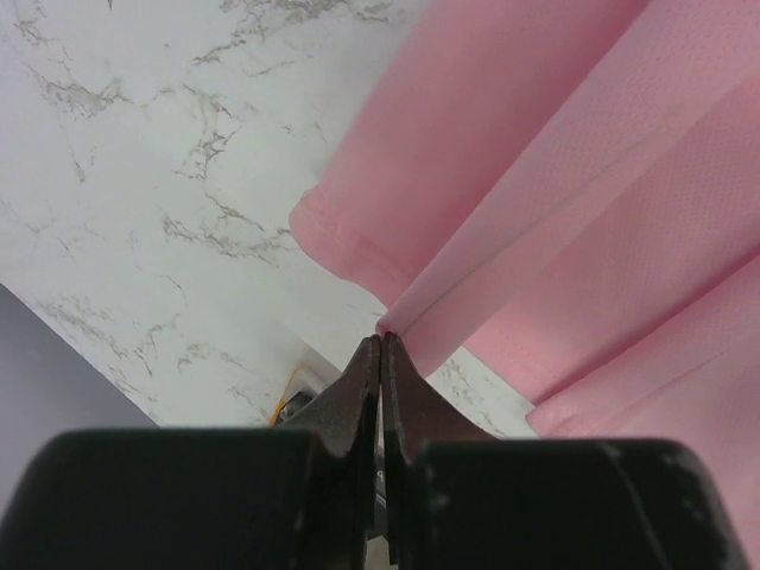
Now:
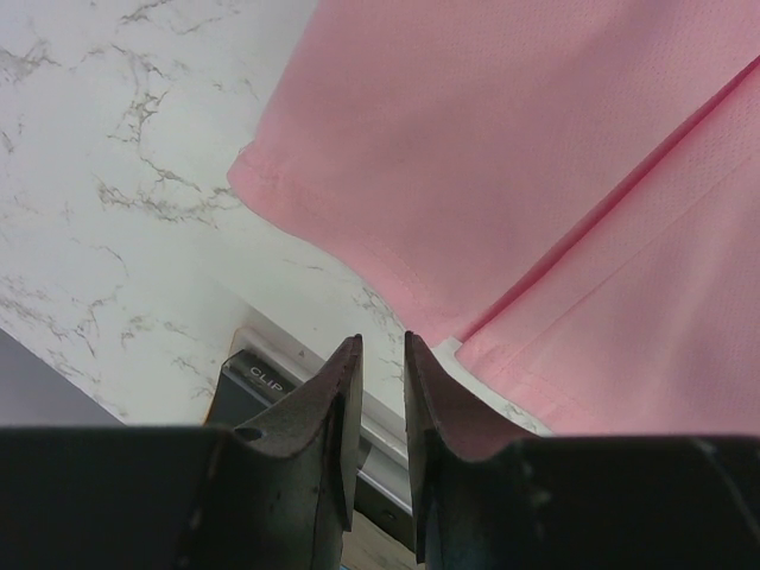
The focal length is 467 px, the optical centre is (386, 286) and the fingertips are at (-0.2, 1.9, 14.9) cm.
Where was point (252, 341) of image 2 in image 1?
[310, 384]
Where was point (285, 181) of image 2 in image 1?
[344, 228]
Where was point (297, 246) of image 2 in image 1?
[360, 292]
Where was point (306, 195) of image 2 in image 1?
[365, 244]
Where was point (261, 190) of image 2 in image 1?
[320, 236]
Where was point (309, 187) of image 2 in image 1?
[368, 236]
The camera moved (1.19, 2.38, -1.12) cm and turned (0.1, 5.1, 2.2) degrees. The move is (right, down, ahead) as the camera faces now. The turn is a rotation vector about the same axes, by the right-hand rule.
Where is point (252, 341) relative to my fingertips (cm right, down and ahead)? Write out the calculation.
Same point in image 1: (310, 384)
Lens distortion: small
With the camera's turn undone = (310, 384) rotated by (-0.1, -5.1, -2.2) degrees = (271, 390)
Parallax in y = 390 - 341 = 49 px
Pixels from centre = 390 - 286 = 104 px
Depth = (focal length · move down - pixels from centre · move ahead) / parallax = (467 · 2.38 - 104 · (-1.12)) / 49 = (1111.46 - (-116.48)) / 49 = 1227.94 / 49 = 25.1 cm
Right of the camera = (x - centre x) · depth / focal length = (252 - 386) · 25.1 / 467 = -7.2 cm
Down from the camera = (y - centre y) · depth / focal length = (341 - 286) · 25.1 / 467 = 3.0 cm
Offset = (right, down, depth) - fingertips = (-7.2, 3.0, 25.1) - (-0.2, 1.9, 14.9) = (-7.0, 1.1, 10.2) cm
Would the fingertips close on that exact spot? no
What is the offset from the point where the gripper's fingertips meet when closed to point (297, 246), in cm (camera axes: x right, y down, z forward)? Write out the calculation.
Same point in image 1: (360, 292)
Lens distortion: small
With the camera's turn undone = (360, 292) rotated by (-0.1, -5.1, -2.2) degrees = (318, 295)
Parallax in y = 295 - 246 = 49 px
Pixels from centre = 295 - 286 = 9 px
Depth = (focal length · move down - pixels from centre · move ahead) / parallax = (467 · 2.38 - 9 · (-1.12)) / 49 = (1111.46 - (-10.08)) / 49 = 1121.54 / 49 = 22.9 cm
Right of the camera = (x - centre x) · depth / focal length = (297 - 386) · 22.9 / 467 = -4.4 cm
Down from the camera = (y - centre y) · depth / focal length = (246 - 286) · 22.9 / 467 = -2.0 cm
Offset = (right, down, depth) - fingertips = (-4.4, -2.0, 22.9) - (-0.2, 1.9, 14.9) = (-4.2, -3.9, 8.0) cm
Would the fingertips close on that exact spot? no
